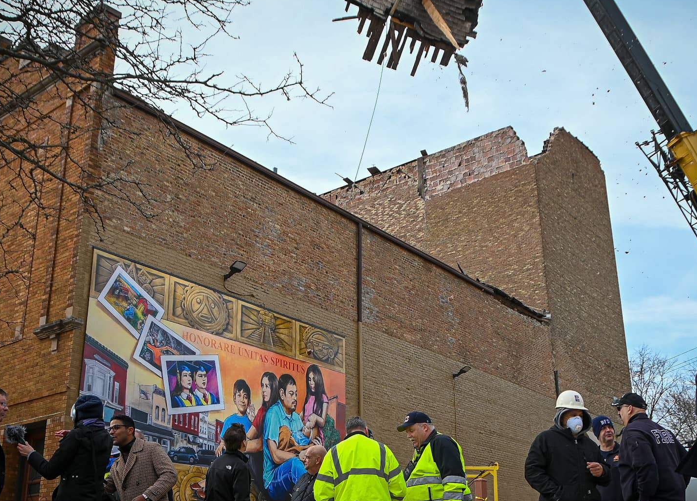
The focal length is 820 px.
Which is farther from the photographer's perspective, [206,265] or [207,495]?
[206,265]

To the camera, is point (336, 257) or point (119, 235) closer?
point (119, 235)

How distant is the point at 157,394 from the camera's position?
1240 centimetres

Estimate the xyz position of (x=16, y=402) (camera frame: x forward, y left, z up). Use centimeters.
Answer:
(1224, 487, -224)

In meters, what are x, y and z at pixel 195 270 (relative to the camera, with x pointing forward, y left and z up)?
(13.83, 2.56, -0.34)

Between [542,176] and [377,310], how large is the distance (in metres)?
10.3

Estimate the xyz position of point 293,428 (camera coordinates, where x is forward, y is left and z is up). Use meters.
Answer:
(14.46, 0.97, -3.14)

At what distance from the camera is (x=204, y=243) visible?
14.2 meters

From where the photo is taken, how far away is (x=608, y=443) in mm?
7386

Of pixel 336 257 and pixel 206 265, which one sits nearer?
pixel 206 265

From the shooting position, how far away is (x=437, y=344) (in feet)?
63.5

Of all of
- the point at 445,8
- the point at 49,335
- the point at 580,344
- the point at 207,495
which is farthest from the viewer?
the point at 580,344

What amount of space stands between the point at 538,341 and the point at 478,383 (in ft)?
12.5

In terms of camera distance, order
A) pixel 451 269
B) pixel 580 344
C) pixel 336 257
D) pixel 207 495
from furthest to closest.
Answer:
pixel 580 344 > pixel 451 269 > pixel 336 257 > pixel 207 495

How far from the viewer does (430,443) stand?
6435 millimetres

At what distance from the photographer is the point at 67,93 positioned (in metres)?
13.5

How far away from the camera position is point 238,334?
1413 cm

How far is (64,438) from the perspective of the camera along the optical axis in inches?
245

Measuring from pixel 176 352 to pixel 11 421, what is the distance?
8.32 ft

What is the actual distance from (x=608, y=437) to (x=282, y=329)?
8.56 meters

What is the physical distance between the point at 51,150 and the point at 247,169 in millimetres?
3527

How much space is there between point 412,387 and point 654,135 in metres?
7.44

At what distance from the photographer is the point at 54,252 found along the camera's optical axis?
41.3 ft
